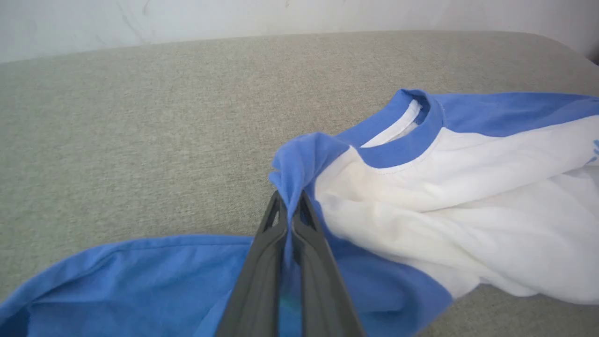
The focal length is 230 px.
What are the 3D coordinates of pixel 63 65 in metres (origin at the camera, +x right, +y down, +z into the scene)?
(-0.258, -0.106, 0.240)

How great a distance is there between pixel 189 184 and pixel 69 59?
0.244 metres

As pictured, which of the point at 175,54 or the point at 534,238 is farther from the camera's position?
the point at 175,54

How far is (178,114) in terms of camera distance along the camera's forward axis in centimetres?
19.7

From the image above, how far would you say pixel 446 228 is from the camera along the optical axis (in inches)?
5.07

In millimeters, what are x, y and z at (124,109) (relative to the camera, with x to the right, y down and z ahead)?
(-152, -46, 198)

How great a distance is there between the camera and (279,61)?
25.8 cm

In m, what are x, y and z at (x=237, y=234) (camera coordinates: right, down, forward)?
(-0.037, 0.045, 0.141)

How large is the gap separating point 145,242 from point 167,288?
0.026m

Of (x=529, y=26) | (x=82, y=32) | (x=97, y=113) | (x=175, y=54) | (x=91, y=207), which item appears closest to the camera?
(x=91, y=207)

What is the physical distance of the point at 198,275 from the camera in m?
0.119

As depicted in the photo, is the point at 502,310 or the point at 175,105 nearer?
the point at 502,310

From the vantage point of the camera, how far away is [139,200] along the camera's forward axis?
150 mm

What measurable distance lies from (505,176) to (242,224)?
0.180 meters

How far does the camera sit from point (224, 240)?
0.420ft

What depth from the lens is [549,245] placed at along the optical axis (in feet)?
0.421

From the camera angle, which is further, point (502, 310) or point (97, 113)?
point (97, 113)

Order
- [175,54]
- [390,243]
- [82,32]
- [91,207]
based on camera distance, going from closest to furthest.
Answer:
[390,243], [91,207], [175,54], [82,32]

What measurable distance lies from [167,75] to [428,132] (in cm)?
25.0

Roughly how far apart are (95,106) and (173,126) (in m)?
0.082

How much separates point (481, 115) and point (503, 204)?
92 mm

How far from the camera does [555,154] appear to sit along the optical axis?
0.166 meters

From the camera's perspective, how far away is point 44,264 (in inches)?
4.88
